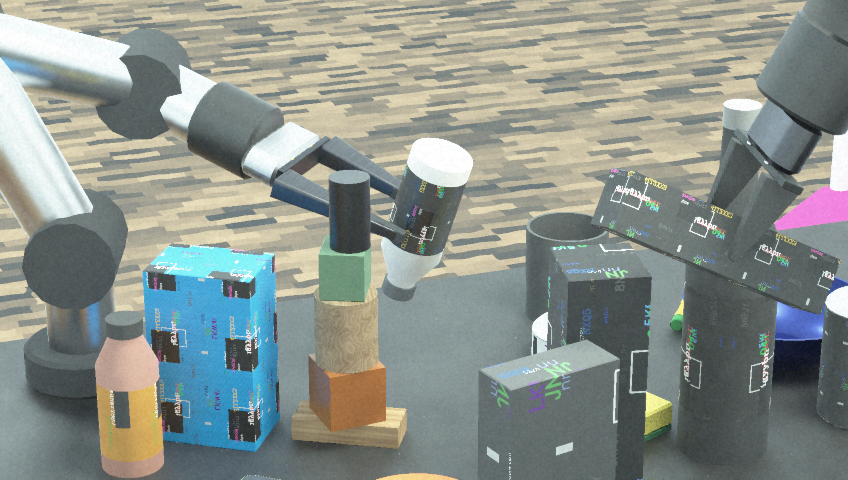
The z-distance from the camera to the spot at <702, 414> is 1.60 metres.
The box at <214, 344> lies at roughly 1.61 metres from the camera.
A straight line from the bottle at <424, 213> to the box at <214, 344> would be 0.22 metres long.
